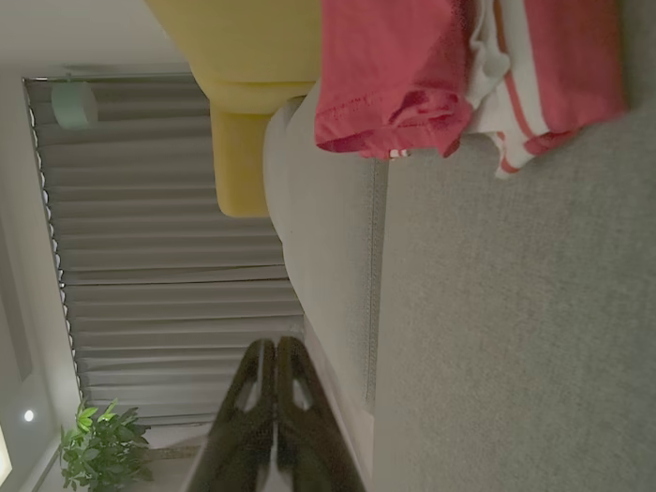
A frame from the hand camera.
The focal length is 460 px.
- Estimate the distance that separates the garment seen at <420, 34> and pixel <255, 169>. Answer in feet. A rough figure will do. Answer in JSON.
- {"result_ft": 9}
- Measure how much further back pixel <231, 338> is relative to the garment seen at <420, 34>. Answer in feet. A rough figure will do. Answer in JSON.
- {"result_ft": 12}
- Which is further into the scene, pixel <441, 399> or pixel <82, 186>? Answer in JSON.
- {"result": "pixel <82, 186>"}
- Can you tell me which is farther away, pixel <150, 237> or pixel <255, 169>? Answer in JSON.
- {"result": "pixel <150, 237>"}
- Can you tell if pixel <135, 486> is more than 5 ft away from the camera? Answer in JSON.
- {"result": true}
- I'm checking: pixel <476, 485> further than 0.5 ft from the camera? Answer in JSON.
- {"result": true}
